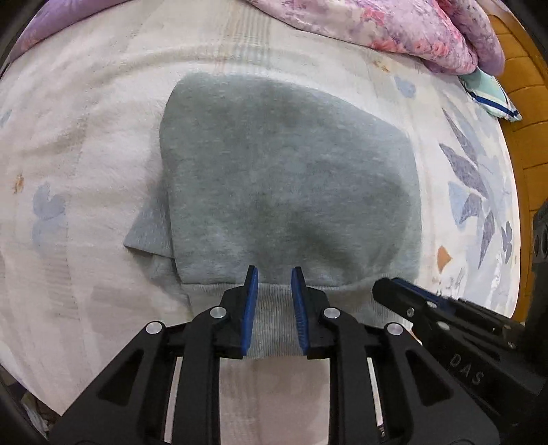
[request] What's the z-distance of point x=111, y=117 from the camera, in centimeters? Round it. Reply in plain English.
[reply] The depth is 17cm.
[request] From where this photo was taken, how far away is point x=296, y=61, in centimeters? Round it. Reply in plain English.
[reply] Point x=296, y=61 sits about 23cm away.
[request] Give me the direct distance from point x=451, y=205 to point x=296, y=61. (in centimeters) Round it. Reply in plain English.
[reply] About 34cm, straight-line.
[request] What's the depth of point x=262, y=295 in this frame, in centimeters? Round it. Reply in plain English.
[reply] The camera is 15cm from point x=262, y=295.
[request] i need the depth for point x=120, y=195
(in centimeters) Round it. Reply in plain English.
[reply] 16cm.
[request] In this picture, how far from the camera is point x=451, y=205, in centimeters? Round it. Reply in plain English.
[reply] 27cm.
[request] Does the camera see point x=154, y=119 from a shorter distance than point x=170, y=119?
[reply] no
